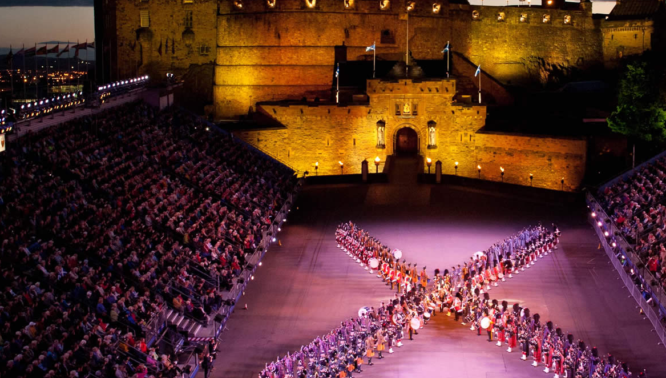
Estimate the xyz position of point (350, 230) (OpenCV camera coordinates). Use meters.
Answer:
(0.75, 1.73, 36.94)

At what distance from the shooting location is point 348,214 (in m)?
42.9

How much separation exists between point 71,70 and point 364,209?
50.0 ft

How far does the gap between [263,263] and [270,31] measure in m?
29.4

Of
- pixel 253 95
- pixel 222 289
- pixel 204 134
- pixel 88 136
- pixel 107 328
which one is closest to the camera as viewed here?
pixel 107 328

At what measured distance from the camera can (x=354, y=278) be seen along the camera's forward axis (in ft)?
106

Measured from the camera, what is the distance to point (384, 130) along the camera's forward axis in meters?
51.6

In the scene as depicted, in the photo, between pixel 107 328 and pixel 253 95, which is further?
pixel 253 95

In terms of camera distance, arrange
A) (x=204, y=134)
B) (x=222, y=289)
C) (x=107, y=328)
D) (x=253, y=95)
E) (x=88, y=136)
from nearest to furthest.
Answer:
(x=107, y=328) < (x=222, y=289) < (x=88, y=136) < (x=204, y=134) < (x=253, y=95)

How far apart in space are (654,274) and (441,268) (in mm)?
8072

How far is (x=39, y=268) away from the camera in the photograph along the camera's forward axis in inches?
953

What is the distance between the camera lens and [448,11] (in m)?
63.6

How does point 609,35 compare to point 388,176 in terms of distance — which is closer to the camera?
point 388,176

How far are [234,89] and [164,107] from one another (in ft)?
39.6

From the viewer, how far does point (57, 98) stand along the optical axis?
38.3 meters

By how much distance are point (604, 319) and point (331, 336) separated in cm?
893

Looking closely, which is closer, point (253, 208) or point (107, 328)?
point (107, 328)

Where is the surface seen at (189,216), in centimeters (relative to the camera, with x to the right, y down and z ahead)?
(-545, 103, 3405)

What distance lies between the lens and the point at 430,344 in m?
25.6

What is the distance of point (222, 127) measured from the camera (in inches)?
2094

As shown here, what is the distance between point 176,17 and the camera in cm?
6106

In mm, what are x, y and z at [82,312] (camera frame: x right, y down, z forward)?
(-6402, 3153, 23187)

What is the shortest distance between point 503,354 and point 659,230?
35.3ft
